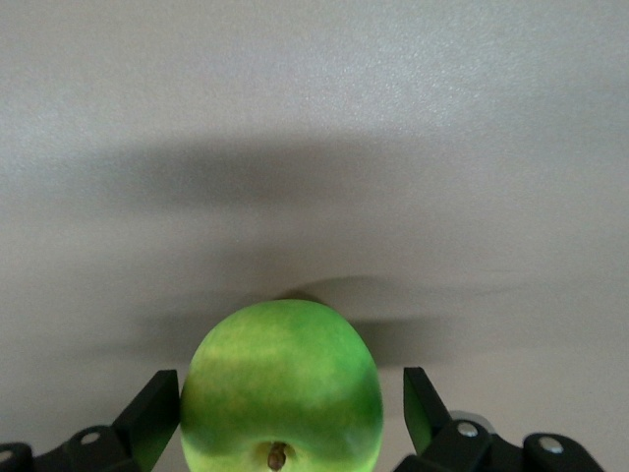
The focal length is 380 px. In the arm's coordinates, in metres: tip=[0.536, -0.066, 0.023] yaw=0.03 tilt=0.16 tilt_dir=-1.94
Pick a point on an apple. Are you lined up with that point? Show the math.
Apple: at (282, 383)
Spot straight below the gripper: (291, 376)
Offset right in the image ≈ 0.001 m
Offset up in the image ≈ 0.021 m
Image right, in the arm's axes = (cos(yaw), sin(yaw)) = (cos(0.03), sin(0.03)) = (1.000, 0.030)
Image up, in the arm's axes = (-sin(yaw), cos(yaw)) = (-0.030, 1.000)
Move = offset right × image right + offset up × image up = 0.001 × (1.000, 0.030) + 0.021 × (-0.030, 1.000) = (0.000, 0.021) m
Goal = tip + move = (0.536, -0.066) + (0.000, 0.021) = (0.536, -0.045) m
Distance to move = √(0.000² + 0.021²) = 0.021 m
Lined up (within 0.02 m)? 0.021 ≥ 0.02, so no
